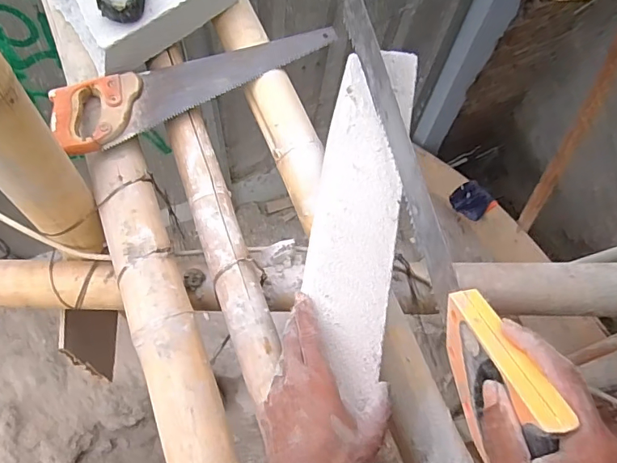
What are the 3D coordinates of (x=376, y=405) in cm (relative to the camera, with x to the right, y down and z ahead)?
(5.5, 14.6, 40.6)

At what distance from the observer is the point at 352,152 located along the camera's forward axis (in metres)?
0.50

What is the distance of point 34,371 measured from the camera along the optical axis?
2.02 meters

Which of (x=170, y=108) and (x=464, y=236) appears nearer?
(x=170, y=108)

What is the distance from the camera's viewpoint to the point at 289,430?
375 millimetres

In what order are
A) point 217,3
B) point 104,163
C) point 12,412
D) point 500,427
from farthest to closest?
point 12,412
point 217,3
point 104,163
point 500,427

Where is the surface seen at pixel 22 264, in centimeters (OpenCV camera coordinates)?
(-46.3, 5.3, 71.4)

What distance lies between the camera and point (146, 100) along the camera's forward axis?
2.336 feet

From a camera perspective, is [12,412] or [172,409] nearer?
[172,409]

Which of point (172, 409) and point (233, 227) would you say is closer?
point (172, 409)

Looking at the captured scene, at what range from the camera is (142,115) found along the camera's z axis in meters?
0.70

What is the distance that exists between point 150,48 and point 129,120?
15.5 centimetres

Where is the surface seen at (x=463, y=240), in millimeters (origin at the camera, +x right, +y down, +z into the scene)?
(818, 52, 2682)

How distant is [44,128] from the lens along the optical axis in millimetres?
545

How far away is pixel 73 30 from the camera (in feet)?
2.41

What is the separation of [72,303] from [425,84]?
1908 mm

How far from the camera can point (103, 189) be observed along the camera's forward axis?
668mm

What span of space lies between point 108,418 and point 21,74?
4.953 ft

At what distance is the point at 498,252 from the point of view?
8.392 ft

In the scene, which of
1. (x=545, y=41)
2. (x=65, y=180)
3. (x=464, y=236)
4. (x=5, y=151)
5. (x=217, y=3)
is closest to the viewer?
(x=5, y=151)

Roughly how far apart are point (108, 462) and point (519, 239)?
222.3cm

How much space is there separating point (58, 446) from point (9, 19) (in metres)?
1.80

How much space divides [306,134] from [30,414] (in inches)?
82.74
